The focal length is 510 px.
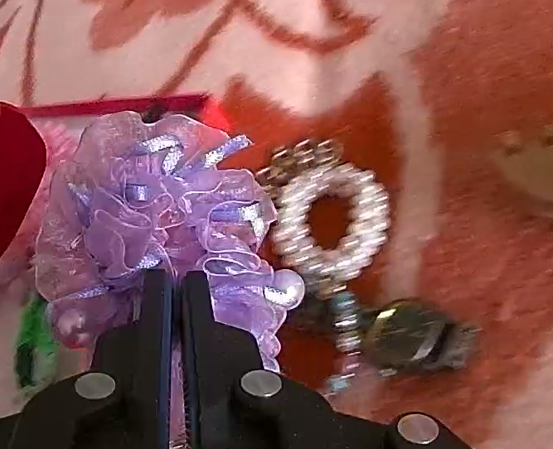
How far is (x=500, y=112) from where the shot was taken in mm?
212

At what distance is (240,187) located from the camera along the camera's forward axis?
0.484 ft

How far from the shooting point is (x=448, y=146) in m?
0.223

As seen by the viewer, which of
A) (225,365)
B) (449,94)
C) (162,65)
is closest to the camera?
(225,365)

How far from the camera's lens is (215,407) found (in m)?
0.082

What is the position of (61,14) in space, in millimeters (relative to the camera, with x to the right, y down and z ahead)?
(-203, -201, 430)

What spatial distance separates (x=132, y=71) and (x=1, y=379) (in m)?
0.235

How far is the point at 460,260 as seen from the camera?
19.3cm

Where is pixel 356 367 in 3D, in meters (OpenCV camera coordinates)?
(0.033, 0.056, 0.195)

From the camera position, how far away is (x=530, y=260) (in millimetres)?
175

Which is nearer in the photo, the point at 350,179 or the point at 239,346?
the point at 239,346

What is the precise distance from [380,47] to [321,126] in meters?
0.058

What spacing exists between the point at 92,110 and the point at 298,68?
0.457 ft

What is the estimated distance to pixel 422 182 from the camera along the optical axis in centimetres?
22.3

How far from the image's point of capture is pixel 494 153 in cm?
20.6

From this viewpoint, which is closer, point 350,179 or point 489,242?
point 489,242

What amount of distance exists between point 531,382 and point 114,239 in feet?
0.459

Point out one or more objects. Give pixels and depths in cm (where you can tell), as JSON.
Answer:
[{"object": "purple ribbon flower", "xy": [150, 214], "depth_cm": 13.1}, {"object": "dark watch", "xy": [406, 336], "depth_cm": 18.3}, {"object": "pearl ring bracelet", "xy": [332, 221]}]
